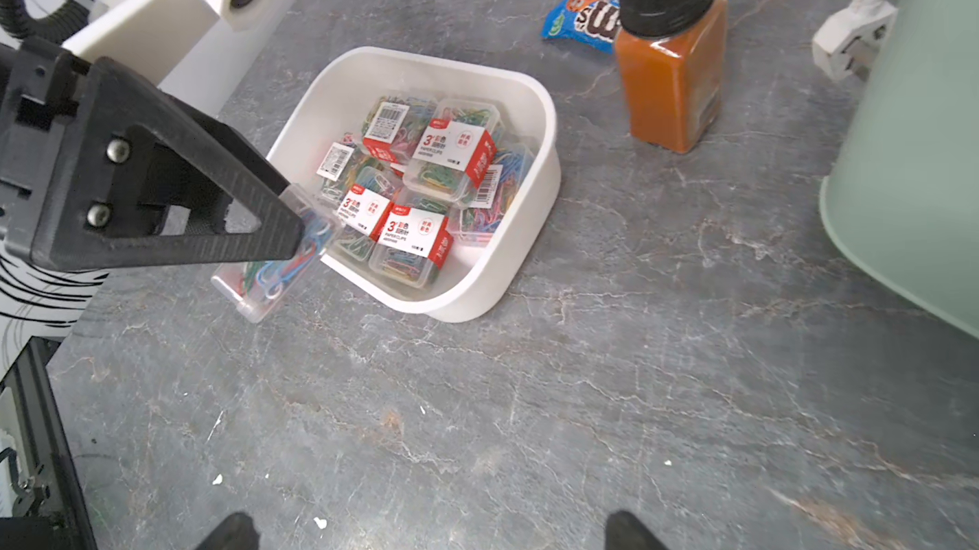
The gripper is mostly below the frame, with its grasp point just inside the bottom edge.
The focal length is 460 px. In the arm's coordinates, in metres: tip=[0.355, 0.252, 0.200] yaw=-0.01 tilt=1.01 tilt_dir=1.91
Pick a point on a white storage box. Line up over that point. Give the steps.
White storage box: pixel (372, 70)
Spot straight below the gripper: (603, 517)
Error right in the picture ≈ -0.134 m
Error up in the picture ≈ 0.322 m
Picture right, in the arm's axes = (cos(yaw), sin(yaw)) = (cos(-0.01), sin(-0.01)) = (1.000, -0.010)
Picture up, in the arm's axes = (-sin(yaw), cos(yaw)) = (0.010, 1.000)
Move = error right * picture right + error up * picture up = -0.134 * (1.000, -0.010) + 0.322 * (0.010, 1.000) = (-0.131, 0.323) m
New position = tip + move = (0.355, 0.252) + (-0.131, 0.323) = (0.224, 0.575) m
Distance to move = sqrt((-0.131)^2 + 0.323^2) = 0.349 m
Lined up before moving (within 0.02 m)? 0.349 >= 0.02, so no
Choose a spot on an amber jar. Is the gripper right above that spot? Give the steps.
Amber jar: pixel (670, 42)
Spot straight below the gripper: (603, 517)
Error right in the picture ≈ 0.078 m
Error up in the picture ≈ 0.198 m
Picture right, in the arm's axes = (cos(yaw), sin(yaw)) = (cos(-0.01), sin(-0.01)) = (1.000, -0.010)
Picture up, in the arm's axes = (-sin(yaw), cos(yaw)) = (0.010, 1.000)
Move = error right * picture right + error up * picture up = 0.078 * (1.000, -0.010) + 0.198 * (0.010, 1.000) = (0.080, 0.197) m
New position = tip + move = (0.355, 0.252) + (0.080, 0.197) = (0.435, 0.449) m
Distance to move = sqrt(0.080^2 + 0.197^2) = 0.213 m
Lined up (within 0.02 m)? 0.213 >= 0.02, so no
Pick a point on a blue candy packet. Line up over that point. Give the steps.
Blue candy packet: pixel (583, 19)
Spot straight below the gripper: (603, 517)
Error right in the picture ≈ 0.037 m, after correcting for the viewing angle (in raw pixels, the point is left of the landing spot)
Error up in the picture ≈ 0.315 m
Picture right, in the arm's axes = (cos(yaw), sin(yaw)) = (cos(-0.01), sin(-0.01)) = (1.000, -0.010)
Picture up, in the arm's axes = (-sin(yaw), cos(yaw)) = (0.010, 1.000)
Move = error right * picture right + error up * picture up = 0.037 * (1.000, -0.010) + 0.315 * (0.010, 1.000) = (0.040, 0.315) m
New position = tip + move = (0.355, 0.252) + (0.040, 0.315) = (0.395, 0.567) m
Distance to move = sqrt(0.040^2 + 0.315^2) = 0.318 m
Lined up before moving (within 0.02 m)? 0.318 >= 0.02, so no
